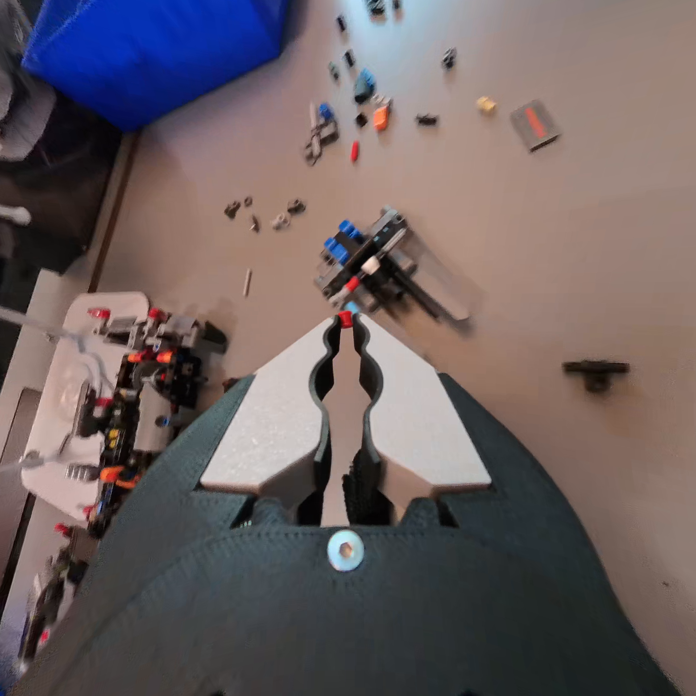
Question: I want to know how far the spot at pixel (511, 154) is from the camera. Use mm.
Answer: About 182 mm from the camera.

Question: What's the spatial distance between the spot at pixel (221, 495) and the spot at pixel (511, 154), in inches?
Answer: About 9.2 in.

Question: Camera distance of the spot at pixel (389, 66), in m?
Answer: 0.237 m.

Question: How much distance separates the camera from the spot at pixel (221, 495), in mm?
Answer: It's 62 mm away.

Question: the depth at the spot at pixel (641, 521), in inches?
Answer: It's roughly 5.0 in from the lens.

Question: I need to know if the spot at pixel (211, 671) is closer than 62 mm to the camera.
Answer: yes

